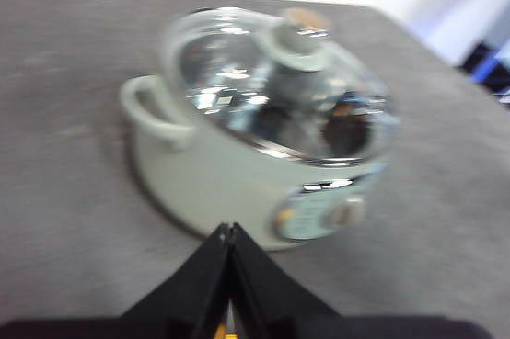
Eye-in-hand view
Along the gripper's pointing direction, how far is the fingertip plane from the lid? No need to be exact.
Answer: 31 centimeters
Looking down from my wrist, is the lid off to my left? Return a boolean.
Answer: False
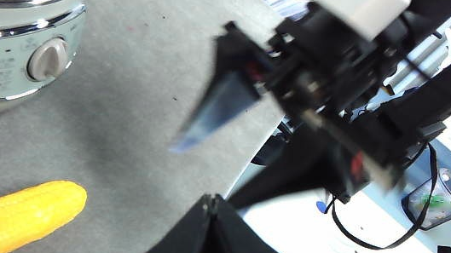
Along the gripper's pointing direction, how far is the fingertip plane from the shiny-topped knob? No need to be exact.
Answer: 21 centimeters
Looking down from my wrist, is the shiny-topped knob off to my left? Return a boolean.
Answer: True
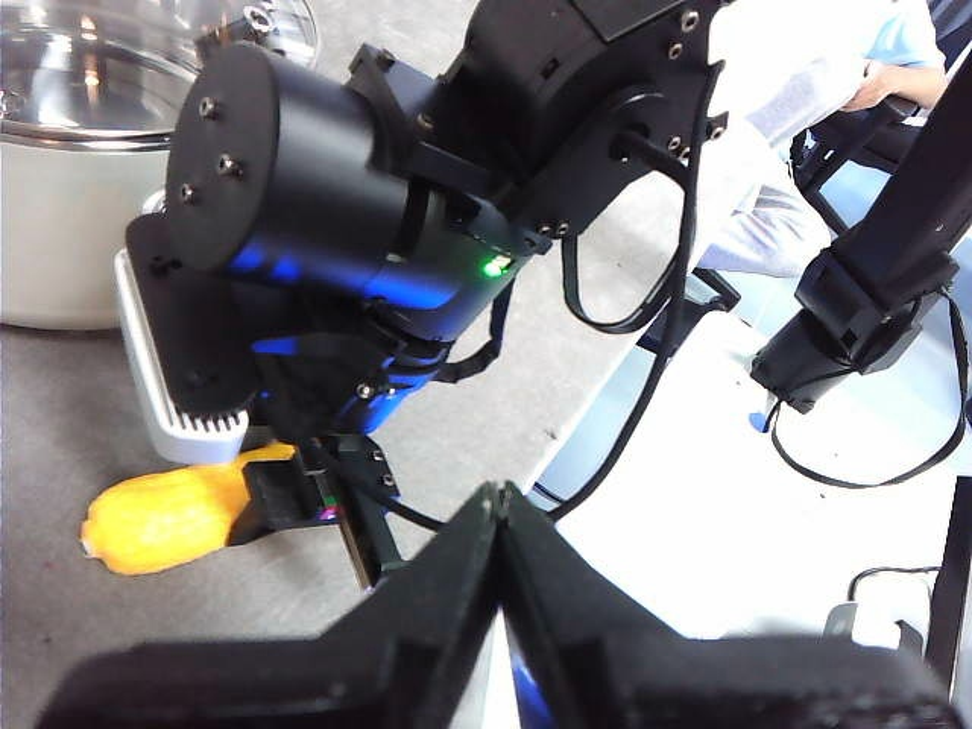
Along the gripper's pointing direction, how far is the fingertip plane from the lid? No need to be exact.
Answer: 35 centimeters
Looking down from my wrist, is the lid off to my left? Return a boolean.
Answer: True
